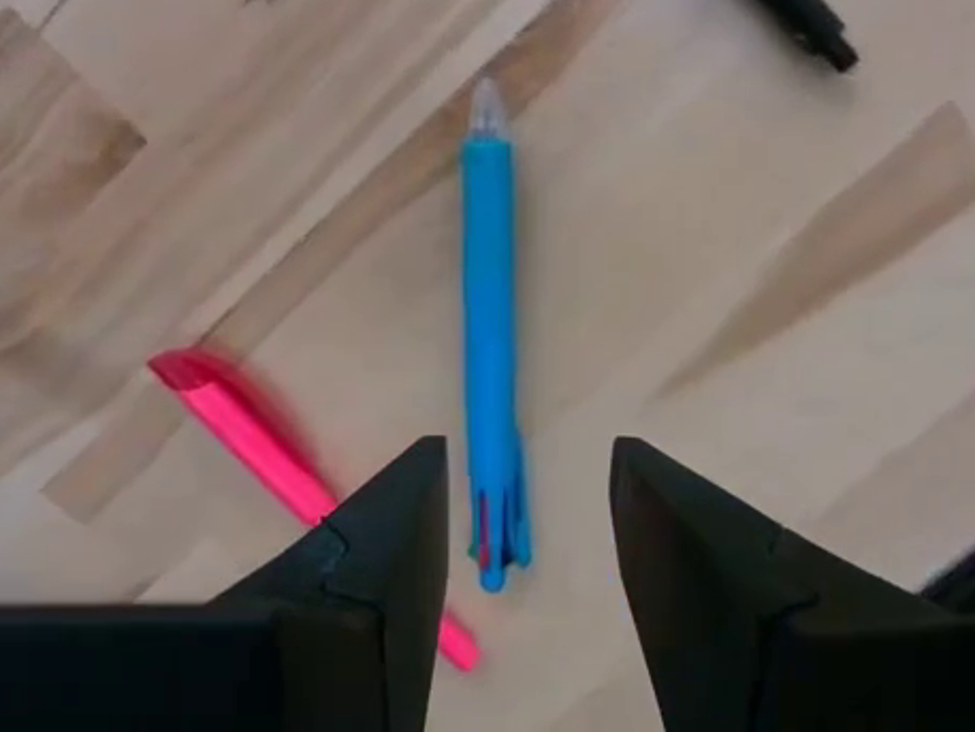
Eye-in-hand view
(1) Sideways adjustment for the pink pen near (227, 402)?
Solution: It's 7.9 cm left.
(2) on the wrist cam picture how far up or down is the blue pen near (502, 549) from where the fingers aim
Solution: Nudge it 7.2 cm down.
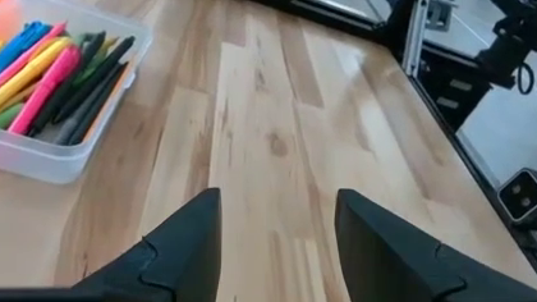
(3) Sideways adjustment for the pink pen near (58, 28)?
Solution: It's 19.2 cm left.
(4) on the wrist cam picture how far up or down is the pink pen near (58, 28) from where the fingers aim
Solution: Nudge it 2.0 cm up.
